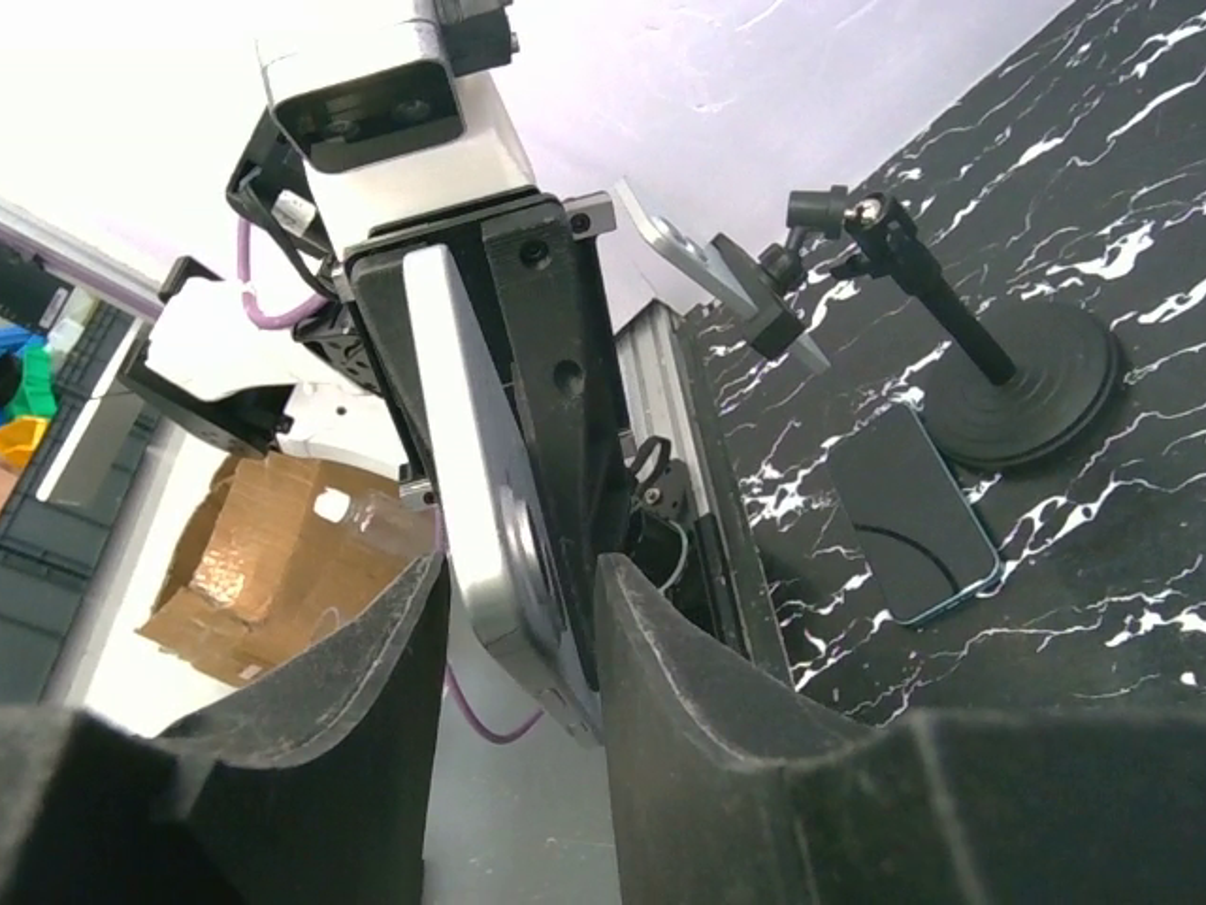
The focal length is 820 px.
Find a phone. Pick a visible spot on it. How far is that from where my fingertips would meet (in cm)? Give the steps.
Where the fingertips would meet: pixel (521, 570), depth ≈ 14.9 cm
Phone: pixel (931, 555), depth ≈ 49.0 cm
Ahead = object depth - fingertip depth = 49.0 - 14.9 = 34.1 cm
Right of the fingertips ≈ 24.4 cm
Down from the fingertips ≈ 3.7 cm
Straight-line distance = √(ahead² + right² + down²) = √(34.1² + 24.4² + 3.7²) = 42.1 cm
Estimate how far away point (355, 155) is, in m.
0.212
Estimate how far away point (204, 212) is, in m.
0.759
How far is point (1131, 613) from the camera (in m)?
0.396
